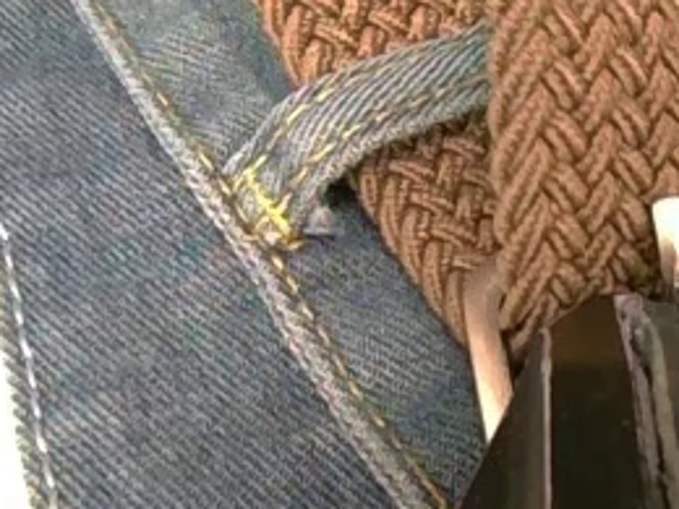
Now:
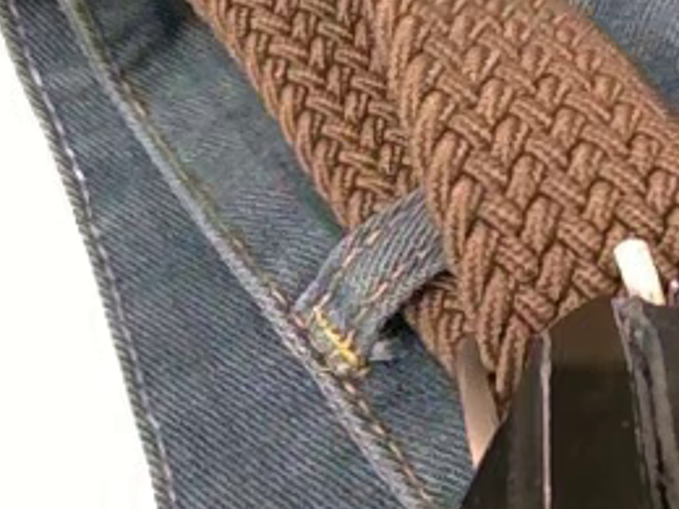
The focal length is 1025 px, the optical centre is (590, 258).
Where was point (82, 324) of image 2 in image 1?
out of view
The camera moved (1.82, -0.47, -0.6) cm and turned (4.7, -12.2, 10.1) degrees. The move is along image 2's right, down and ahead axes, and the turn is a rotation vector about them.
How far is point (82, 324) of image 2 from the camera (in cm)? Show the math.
Same point in image 1: out of view, so can't triangulate
Depth by eye ≈ 16.8 cm
